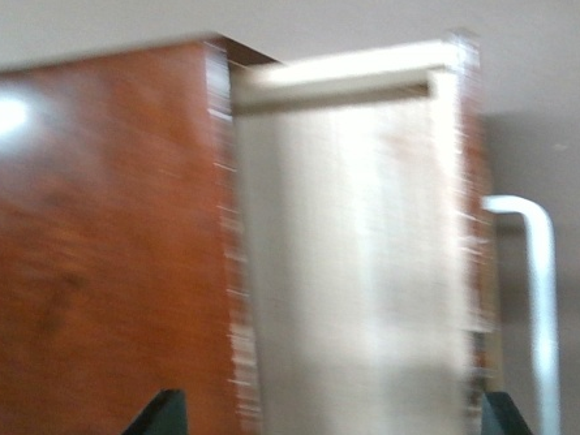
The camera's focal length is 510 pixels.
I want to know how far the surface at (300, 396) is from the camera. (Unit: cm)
It's about 31.4 cm away.

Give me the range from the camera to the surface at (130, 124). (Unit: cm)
Roughly 26.4 cm.

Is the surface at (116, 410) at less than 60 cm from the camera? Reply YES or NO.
YES.

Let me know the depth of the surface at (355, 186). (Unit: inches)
I'd say 12.3 in.

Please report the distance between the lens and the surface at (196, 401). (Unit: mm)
About 270 mm from the camera.

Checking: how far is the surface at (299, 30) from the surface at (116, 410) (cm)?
Approximately 33.0 cm.

